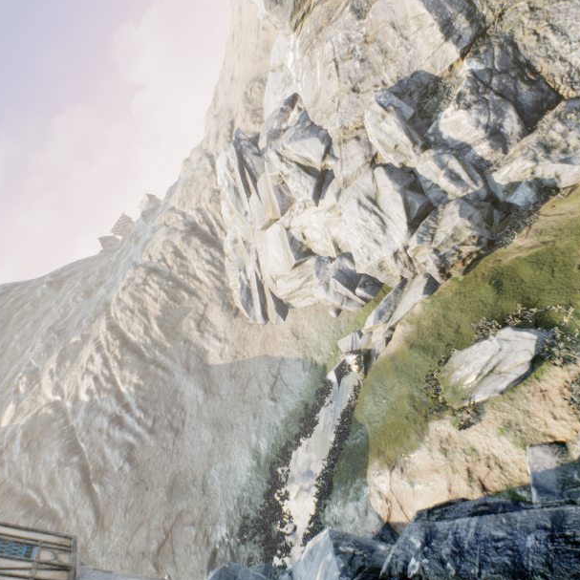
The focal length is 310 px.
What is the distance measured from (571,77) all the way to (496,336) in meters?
12.1

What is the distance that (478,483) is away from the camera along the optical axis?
29.1ft

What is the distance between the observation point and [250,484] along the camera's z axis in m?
19.9

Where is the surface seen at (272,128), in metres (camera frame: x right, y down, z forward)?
(-1.38, -13.05, 24.57)

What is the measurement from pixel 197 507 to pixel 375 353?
16803 mm

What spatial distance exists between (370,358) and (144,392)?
80.4 feet

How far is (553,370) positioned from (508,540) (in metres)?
6.58

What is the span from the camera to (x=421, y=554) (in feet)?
17.0

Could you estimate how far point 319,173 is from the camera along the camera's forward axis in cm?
2103

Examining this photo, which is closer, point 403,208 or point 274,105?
point 403,208

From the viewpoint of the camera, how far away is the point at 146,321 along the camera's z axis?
37.5 metres

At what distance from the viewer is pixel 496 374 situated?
10194 millimetres

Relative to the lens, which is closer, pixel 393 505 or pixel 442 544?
pixel 442 544

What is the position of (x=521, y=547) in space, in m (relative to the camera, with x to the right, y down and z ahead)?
(3.32, 3.71, 4.38)

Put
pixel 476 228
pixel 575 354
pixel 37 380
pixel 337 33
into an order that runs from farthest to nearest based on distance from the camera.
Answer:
pixel 37 380 > pixel 337 33 > pixel 476 228 > pixel 575 354

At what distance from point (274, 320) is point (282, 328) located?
1.25 meters

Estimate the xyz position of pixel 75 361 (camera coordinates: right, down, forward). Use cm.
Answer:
(-3002, 1003, 4355)

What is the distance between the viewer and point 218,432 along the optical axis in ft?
80.8

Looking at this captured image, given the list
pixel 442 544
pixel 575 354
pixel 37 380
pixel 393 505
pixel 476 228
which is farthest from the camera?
pixel 37 380

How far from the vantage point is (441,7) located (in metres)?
14.4

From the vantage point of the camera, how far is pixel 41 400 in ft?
139

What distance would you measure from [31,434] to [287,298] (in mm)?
36095

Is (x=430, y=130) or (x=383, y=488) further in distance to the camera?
(x=430, y=130)
